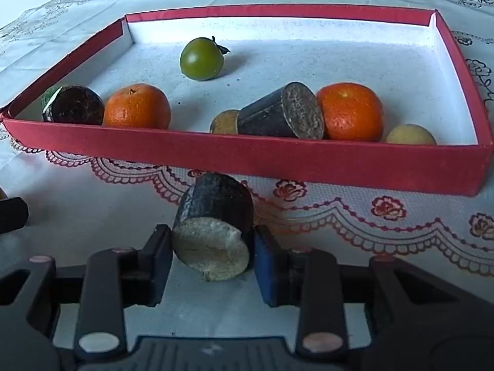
The true length of the dark sugarcane chunk at pixel (x=215, y=214), not its pixel size, is 43 mm.
From the image, the width of the dark sugarcane chunk at pixel (x=215, y=214) is estimated at 27 mm.
Of the dark sugarcane chunk at pixel (x=215, y=214) and the green tomato at pixel (x=203, y=57), the one in front from the camera's view is the dark sugarcane chunk.
To fit around the green tomato at pixel (x=203, y=57), the fingers should spread 34 mm.
Between the green tomato at pixel (x=203, y=57) and the dark sugarcane chunk at pixel (x=215, y=214), the distance is 184 mm.
From the viewpoint of this photo, the tray is 288 mm away.
